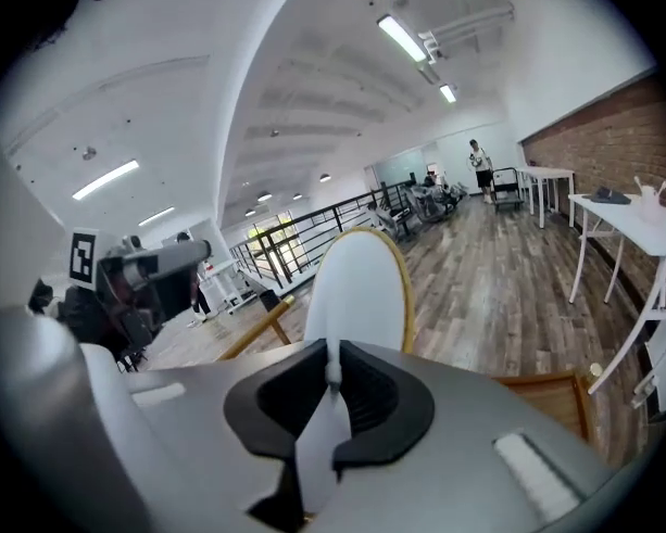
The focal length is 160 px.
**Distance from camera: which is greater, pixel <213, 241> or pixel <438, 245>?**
Pixel <213, 241>.

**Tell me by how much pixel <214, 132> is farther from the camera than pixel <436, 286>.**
Roughly 0.25 metres.

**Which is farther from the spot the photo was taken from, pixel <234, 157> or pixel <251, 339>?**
Pixel <234, 157>.

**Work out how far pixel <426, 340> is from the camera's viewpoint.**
The camera is 0.99 metres from pixel <426, 340>.

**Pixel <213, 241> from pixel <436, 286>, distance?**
My estimate is 6.35 metres.

